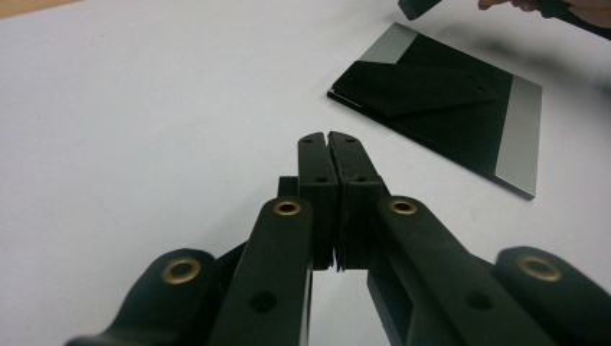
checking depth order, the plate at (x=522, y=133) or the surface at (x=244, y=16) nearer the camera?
the plate at (x=522, y=133)
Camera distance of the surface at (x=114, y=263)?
5.4 in
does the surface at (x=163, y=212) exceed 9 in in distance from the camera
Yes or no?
no
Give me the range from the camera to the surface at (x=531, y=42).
15.6 in
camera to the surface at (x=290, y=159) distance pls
7.7 in
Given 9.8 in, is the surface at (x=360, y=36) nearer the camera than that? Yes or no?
no
